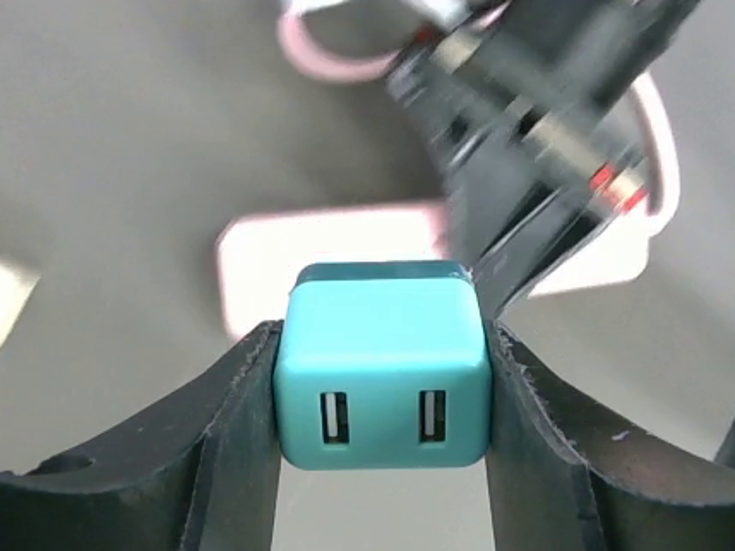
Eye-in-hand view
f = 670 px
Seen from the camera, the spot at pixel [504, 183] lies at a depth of 246 millimeters.
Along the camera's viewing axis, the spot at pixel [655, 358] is 357 millimeters out.
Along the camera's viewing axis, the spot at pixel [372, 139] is 321 millimeters out.
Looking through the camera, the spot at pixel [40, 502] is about 45 millimeters away.
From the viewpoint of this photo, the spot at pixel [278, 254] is 274 millimeters away.
